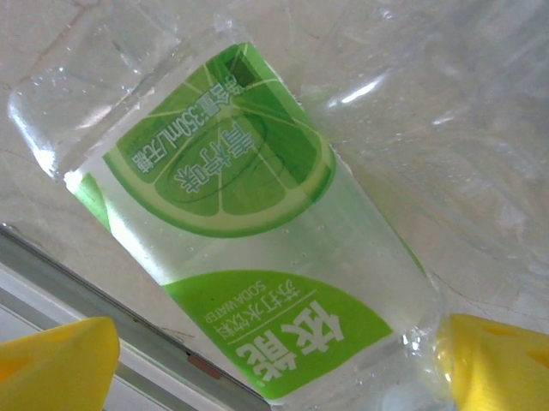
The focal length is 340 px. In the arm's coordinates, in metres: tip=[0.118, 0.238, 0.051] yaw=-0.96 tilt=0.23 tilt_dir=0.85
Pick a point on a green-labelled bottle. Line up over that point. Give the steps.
Green-labelled bottle: at (250, 248)
Spot straight below the gripper: (275, 333)
Error right in the image ≈ -0.005 m
Error up in the image ≈ 0.030 m
Image right, in the arm's axes = (cos(yaw), sin(yaw)) = (cos(-0.96), sin(-0.96)) = (0.574, -0.819)
Image up, in the arm's axes = (-sin(yaw), cos(yaw)) = (0.819, 0.574)
Move = error right · image right + error up · image up = -0.005 · (0.574, -0.819) + 0.030 · (0.819, 0.574) = (0.022, 0.021) m
New position = tip + move = (0.118, 0.238) + (0.022, 0.021) = (0.140, 0.259) m
Length of the move = √(0.022² + 0.021²) = 0.030 m
Lined up already (within 0.02 m)? 0.030 ≥ 0.02, so no
